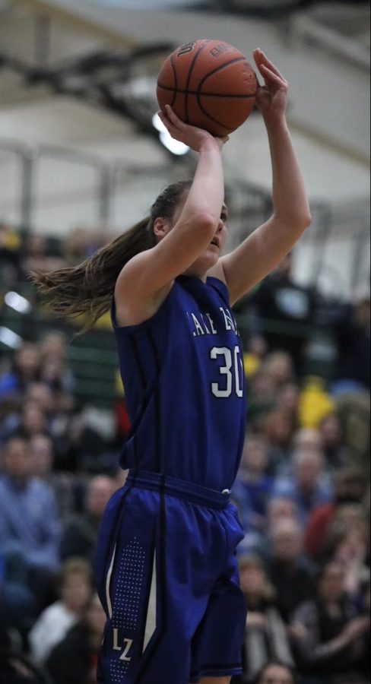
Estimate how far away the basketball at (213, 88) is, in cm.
587.4
